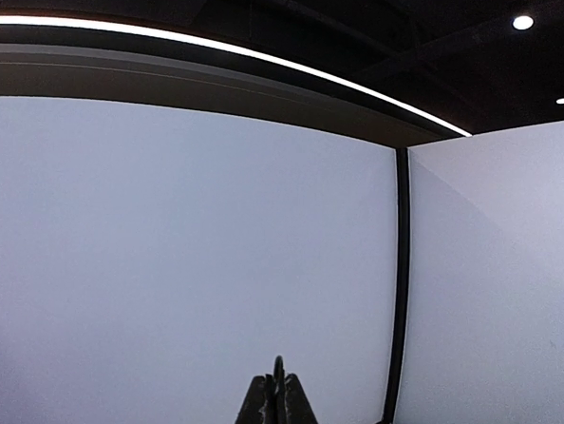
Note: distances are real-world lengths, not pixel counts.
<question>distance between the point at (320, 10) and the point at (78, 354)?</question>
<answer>Roughly 2651 mm</answer>
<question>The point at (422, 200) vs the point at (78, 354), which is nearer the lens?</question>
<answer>The point at (78, 354)</answer>
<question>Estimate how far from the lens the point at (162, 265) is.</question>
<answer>Roughly 606 mm</answer>
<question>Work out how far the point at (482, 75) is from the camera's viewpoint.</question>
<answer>Roughly 2664 mm</answer>
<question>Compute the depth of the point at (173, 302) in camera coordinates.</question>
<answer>Roughly 612 mm</answer>
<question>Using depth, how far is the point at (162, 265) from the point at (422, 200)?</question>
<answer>Roughly 770 mm</answer>
